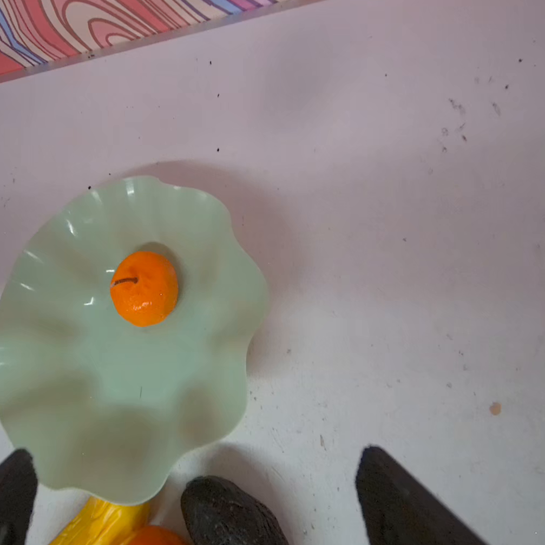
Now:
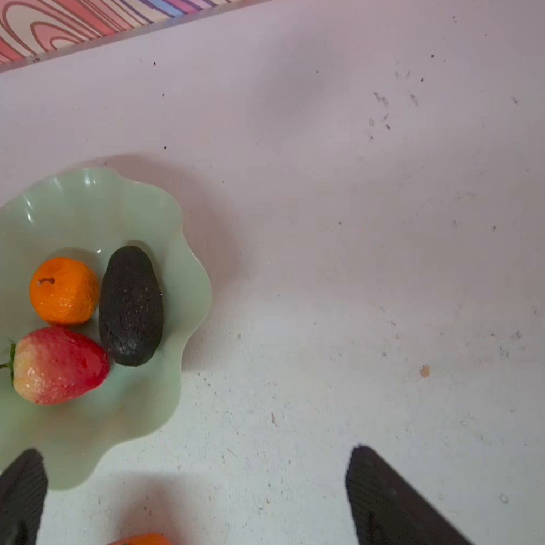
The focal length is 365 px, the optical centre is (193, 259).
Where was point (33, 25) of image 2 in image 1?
[91, 22]
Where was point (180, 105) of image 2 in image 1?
[235, 106]
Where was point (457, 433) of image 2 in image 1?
[531, 480]
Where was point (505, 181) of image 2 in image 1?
out of view
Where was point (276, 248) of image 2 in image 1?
[332, 262]
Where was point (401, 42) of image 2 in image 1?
[483, 44]
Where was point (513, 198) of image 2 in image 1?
out of view
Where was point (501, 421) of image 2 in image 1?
out of view
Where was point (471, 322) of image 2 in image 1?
out of view
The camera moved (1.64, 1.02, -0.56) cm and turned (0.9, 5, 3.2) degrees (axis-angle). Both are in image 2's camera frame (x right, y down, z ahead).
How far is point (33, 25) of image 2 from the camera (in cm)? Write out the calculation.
Same point in image 1: (91, 22)
Lens distortion: small, but non-square pixels can throw off triangulation
Depth by eye ≈ 47.8 cm
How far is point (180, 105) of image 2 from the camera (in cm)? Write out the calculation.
Same point in image 1: (235, 106)
Lens distortion: small, but non-square pixels can throw off triangulation
Depth by eye ≈ 39.6 cm
